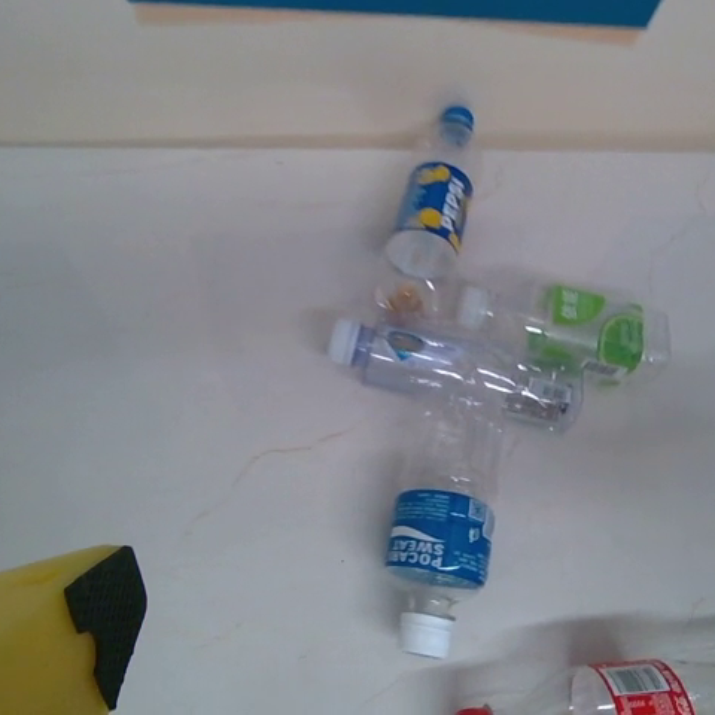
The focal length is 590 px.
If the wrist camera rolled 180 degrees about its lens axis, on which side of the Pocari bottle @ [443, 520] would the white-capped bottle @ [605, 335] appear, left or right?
left
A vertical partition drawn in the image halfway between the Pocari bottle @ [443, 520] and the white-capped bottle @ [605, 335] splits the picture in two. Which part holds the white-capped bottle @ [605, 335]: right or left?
right
